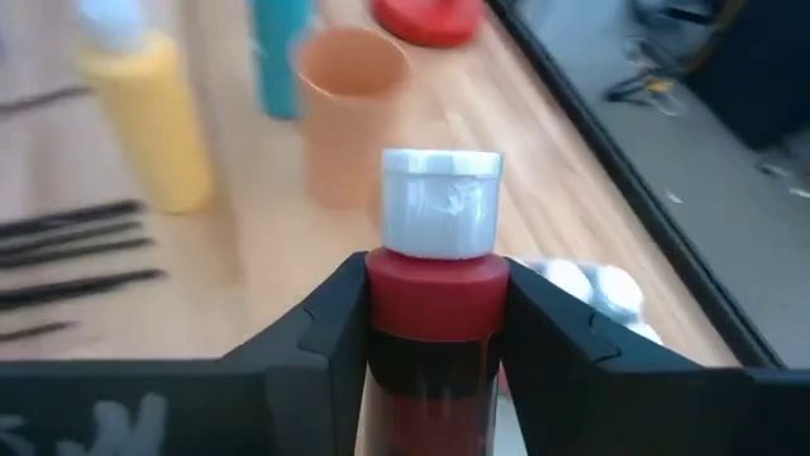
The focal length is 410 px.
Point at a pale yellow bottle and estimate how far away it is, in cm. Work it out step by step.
Pixel: (130, 63)
Edge pixels: (111, 119), (185, 81)
Apparent size = √((185 − 111)² + (119 − 81)²) = 83 px
Real size ≈ 4.7 cm
Depth = focal length × real size ÷ apparent size = 410 × 4.7 ÷ 83 = 23.2 cm
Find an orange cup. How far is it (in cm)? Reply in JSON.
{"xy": [352, 65], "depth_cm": 28.9}
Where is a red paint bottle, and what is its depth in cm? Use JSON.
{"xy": [437, 274], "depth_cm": 8.5}
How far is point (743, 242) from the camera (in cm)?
161.8
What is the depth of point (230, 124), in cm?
38.2
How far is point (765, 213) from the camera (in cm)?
173.4
